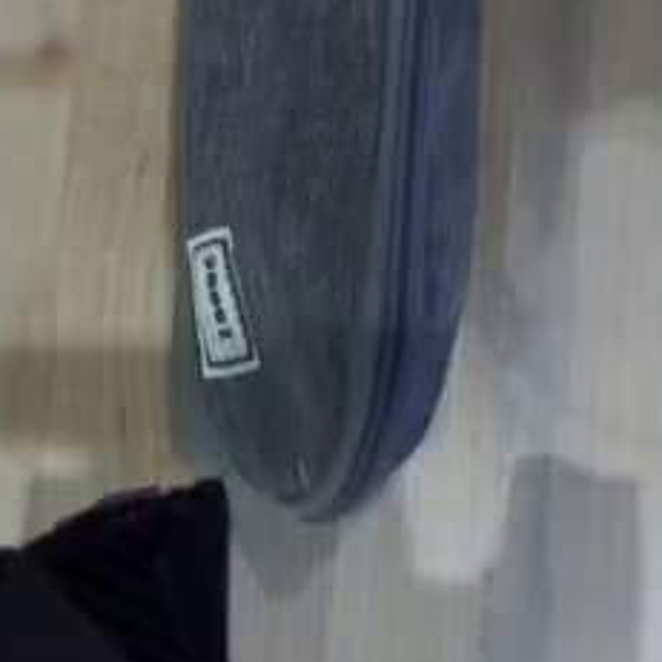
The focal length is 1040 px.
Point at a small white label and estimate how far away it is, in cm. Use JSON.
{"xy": [230, 351], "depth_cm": 27.0}
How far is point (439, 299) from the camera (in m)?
0.24
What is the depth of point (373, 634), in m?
0.32
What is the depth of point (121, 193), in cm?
31.7
